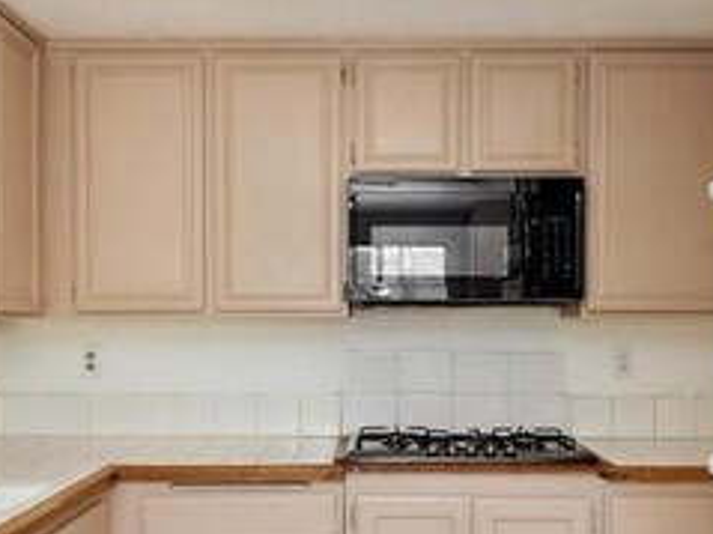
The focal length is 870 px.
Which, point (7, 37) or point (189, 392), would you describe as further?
point (189, 392)

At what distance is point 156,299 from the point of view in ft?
9.17

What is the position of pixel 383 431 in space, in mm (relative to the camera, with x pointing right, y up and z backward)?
(94, -558, -2930)

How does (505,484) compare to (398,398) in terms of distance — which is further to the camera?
(398,398)

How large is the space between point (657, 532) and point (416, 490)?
69 centimetres

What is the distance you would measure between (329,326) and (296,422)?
1.16 ft

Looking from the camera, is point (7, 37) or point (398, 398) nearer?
point (7, 37)

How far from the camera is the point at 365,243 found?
271cm

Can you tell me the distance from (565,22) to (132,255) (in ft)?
4.99

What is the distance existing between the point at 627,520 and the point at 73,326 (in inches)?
76.9

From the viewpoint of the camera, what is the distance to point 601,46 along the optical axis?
110 inches

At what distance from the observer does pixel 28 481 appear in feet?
7.03

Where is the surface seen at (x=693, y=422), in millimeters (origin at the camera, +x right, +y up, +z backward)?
(1172, -541, -2997)

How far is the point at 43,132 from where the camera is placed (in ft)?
9.19

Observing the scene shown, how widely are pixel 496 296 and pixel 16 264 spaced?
4.74 ft

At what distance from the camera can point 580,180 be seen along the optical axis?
2.74m

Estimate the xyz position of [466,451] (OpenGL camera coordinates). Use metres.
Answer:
(0.34, -0.56, -2.62)

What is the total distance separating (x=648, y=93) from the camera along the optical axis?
110 inches

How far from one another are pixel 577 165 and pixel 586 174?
0.13 ft

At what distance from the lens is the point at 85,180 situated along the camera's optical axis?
2.81 m

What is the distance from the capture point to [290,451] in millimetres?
2704
